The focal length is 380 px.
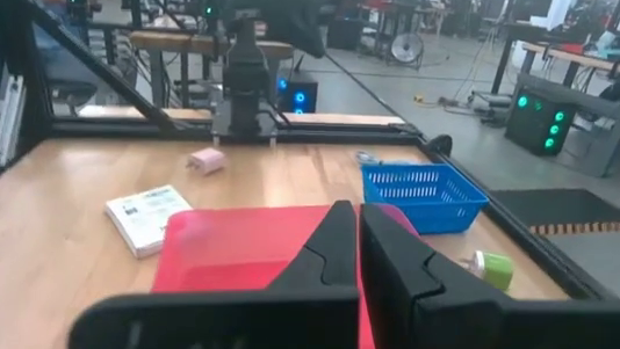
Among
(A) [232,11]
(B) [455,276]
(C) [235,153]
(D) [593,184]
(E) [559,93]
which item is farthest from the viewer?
(E) [559,93]

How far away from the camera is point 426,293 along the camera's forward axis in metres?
0.060

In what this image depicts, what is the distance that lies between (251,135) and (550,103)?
3308mm

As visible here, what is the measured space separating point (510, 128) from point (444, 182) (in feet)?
11.411

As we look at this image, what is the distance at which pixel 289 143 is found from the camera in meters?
0.760

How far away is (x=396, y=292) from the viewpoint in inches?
2.60

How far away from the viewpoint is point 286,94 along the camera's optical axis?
2.818 m

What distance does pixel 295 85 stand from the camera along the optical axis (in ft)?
9.169

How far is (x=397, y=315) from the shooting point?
2.61 inches

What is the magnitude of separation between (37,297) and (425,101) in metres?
4.280

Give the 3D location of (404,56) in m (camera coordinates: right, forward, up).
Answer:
(1.157, 4.509, 1.445)

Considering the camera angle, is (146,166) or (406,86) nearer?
(146,166)

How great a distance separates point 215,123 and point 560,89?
3501mm

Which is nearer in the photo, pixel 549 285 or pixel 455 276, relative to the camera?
pixel 455 276

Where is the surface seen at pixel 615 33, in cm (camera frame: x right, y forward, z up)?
(277.0, 323.0, 128.0)

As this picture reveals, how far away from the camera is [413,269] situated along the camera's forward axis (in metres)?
0.068

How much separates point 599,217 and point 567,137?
4.277 ft

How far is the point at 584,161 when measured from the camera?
3165 mm

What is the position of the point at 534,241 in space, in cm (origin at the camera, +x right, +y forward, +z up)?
(29.7, 48.7, -8.9)

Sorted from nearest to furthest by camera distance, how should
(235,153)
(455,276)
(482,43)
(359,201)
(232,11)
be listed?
(455,276)
(232,11)
(359,201)
(235,153)
(482,43)

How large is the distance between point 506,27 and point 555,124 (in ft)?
4.396

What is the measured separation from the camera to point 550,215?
2.353m

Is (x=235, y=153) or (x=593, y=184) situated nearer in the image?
(x=235, y=153)
